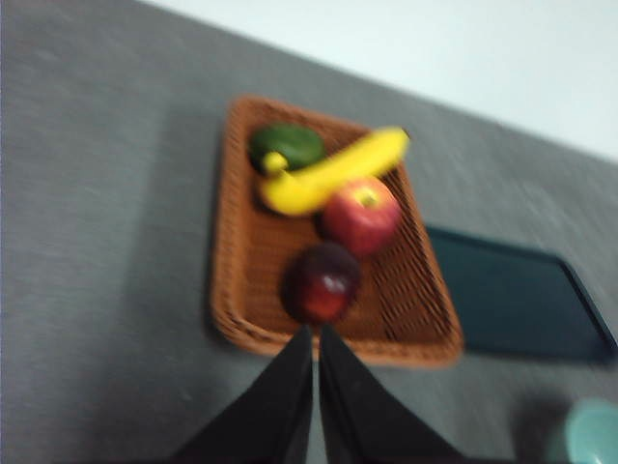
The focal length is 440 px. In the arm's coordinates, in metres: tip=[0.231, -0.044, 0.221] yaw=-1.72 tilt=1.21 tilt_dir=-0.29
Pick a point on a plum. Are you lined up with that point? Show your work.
Plum: pixel (322, 281)
Spot straight below the gripper: below the picture
Error right in the picture ≈ 0.053 m
Error up in the picture ≈ 0.145 m
Picture right, in the arm's axes = (cos(yaw), sin(yaw)) = (cos(-1.72), sin(-1.72)) = (-0.149, -0.989)
Picture up, in the arm's axes = (-sin(yaw), cos(yaw)) = (0.989, -0.149)
Move = error right × picture right + error up × picture up = 0.053 × (-0.149, -0.989) + 0.145 × (0.989, -0.149) = (0.136, -0.074) m
Target = tip + move = (0.231, -0.044) + (0.136, -0.074) = (0.367, -0.118) m
Distance to move = √(0.136² + (-0.074)²) = 0.155 m
Lined up (within 0.02 m)? 0.155 ≥ 0.02, so no
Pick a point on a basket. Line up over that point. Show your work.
Basket: pixel (241, 243)
Spot straight below the gripper: below the picture
Error right in the picture ≈ -0.008 m
Error up in the picture ≈ 0.185 m
Picture right, in the arm's axes = (cos(yaw), sin(yaw)) = (cos(-1.72), sin(-1.72)) = (-0.149, -0.989)
Picture up, in the arm's axes = (-sin(yaw), cos(yaw)) = (0.989, -0.149)
Move = error right × picture right + error up × picture up = -0.008 × (-0.149, -0.989) + 0.185 × (0.989, -0.149) = (0.184, -0.020) m
Target = tip + move = (0.231, -0.044) + (0.184, -0.020) = (0.415, -0.064) m
Distance to move = √(0.184² + (-0.020)²) = 0.185 m
Lined up before moving (within 0.02 m)? 0.185 ≥ 0.02, so no
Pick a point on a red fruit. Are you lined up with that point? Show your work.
Red fruit: pixel (362, 215)
Spot straight below the gripper: below the picture
Error right in the picture ≈ 0.088 m
Error up in the picture ≈ 0.222 m
Picture right, in the arm's axes = (cos(yaw), sin(yaw)) = (cos(-1.72), sin(-1.72)) = (-0.149, -0.989)
Picture up, in the arm's axes = (-sin(yaw), cos(yaw)) = (0.989, -0.149)
Move = error right × picture right + error up × picture up = 0.088 × (-0.149, -0.989) + 0.222 × (0.989, -0.149) = (0.206, -0.120) m
Target = tip + move = (0.231, -0.044) + (0.206, -0.120) = (0.437, -0.164) m
Distance to move = √(0.206² + (-0.120)²) = 0.238 m
Lined up (within 0.02 m)? 0.238 ≥ 0.02, so no
